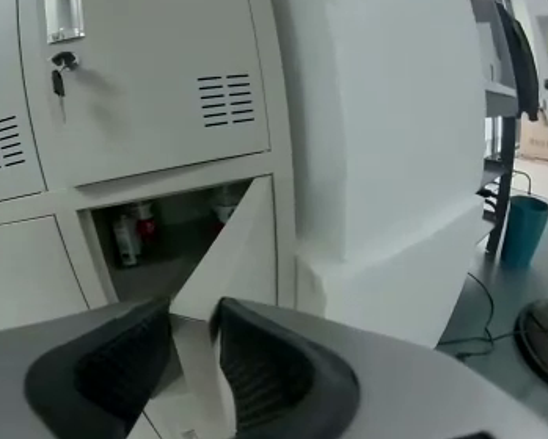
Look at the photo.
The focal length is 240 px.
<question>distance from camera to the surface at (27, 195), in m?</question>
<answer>0.183 metres.</answer>
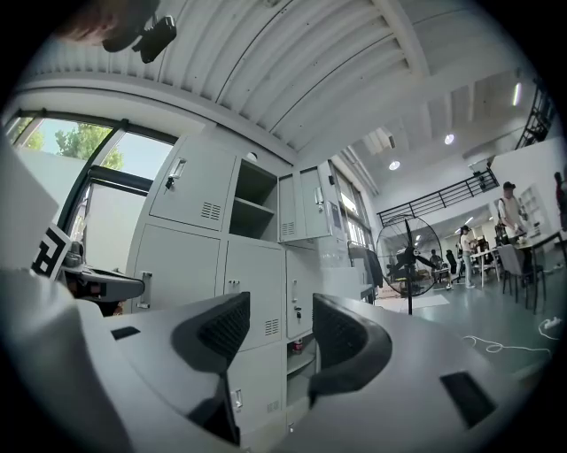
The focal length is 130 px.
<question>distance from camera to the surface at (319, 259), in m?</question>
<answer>0.824 metres.</answer>
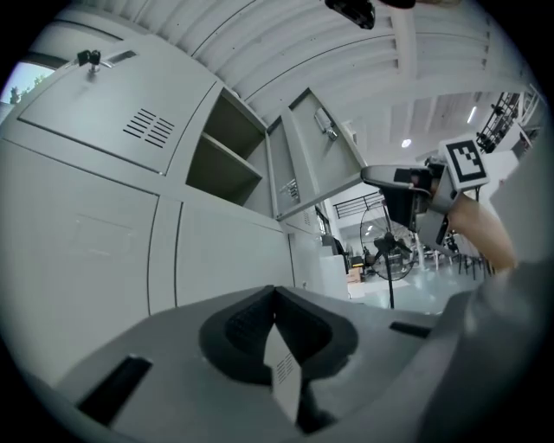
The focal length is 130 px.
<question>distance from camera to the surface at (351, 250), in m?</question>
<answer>4.786 metres.</answer>
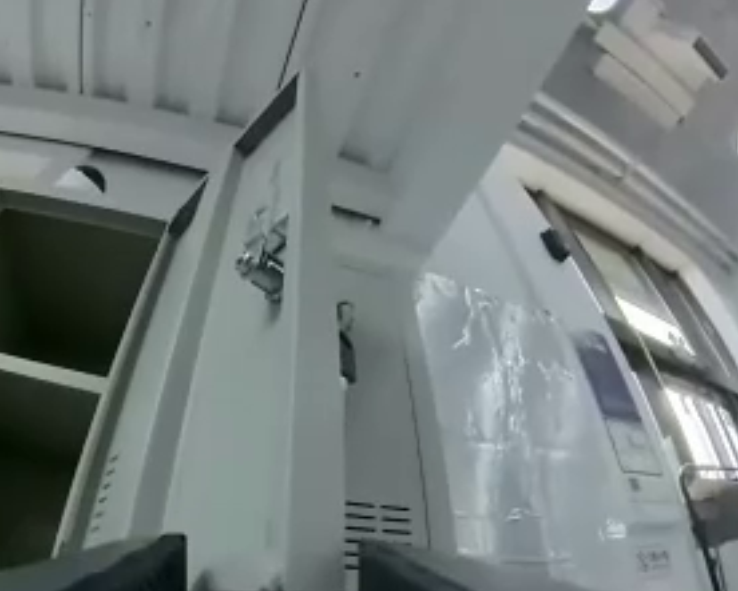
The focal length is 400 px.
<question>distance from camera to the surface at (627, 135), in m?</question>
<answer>3.824 metres.</answer>
